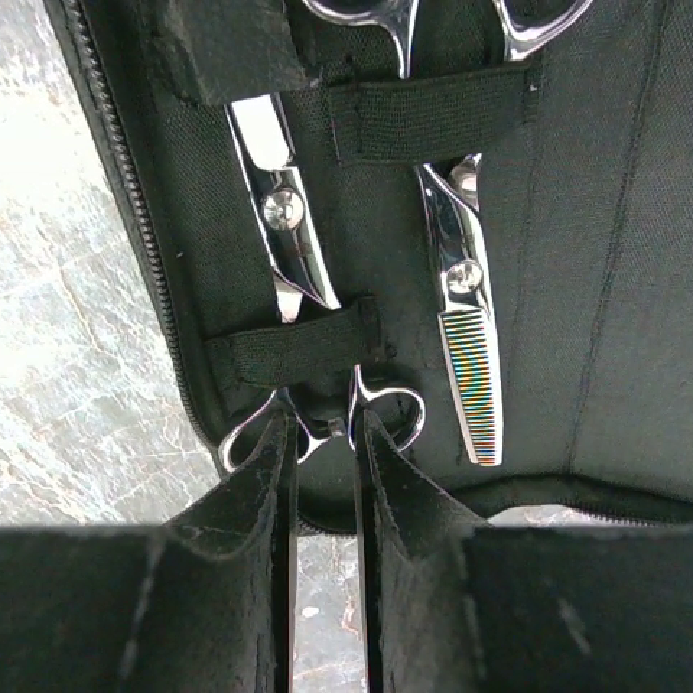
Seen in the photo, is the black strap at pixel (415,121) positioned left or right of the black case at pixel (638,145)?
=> left
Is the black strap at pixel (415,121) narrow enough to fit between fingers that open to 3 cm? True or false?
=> true
